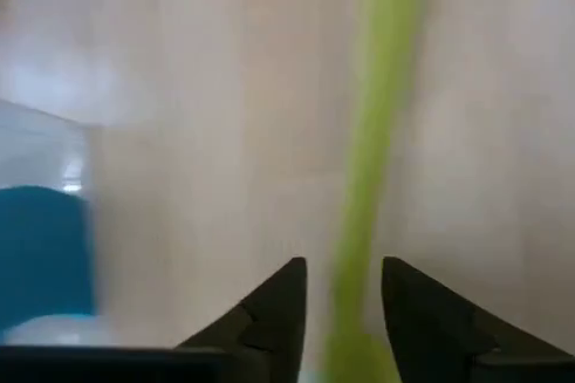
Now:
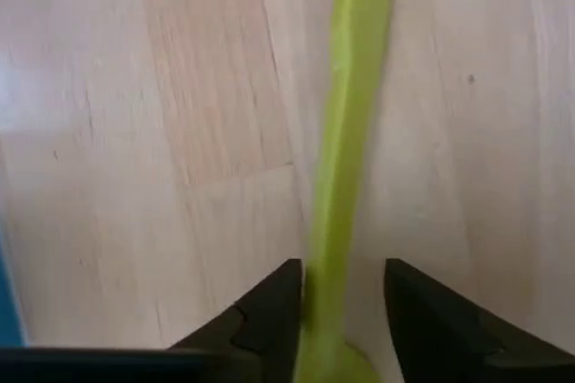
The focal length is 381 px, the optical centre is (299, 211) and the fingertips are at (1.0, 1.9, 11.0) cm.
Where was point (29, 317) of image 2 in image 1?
[106, 295]
